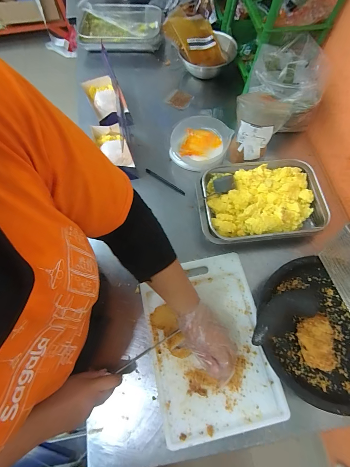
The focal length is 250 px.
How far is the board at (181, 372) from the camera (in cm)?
53.0
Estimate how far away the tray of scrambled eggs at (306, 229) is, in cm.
63.2
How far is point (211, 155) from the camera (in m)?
0.645
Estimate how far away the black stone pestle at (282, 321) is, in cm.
49.0
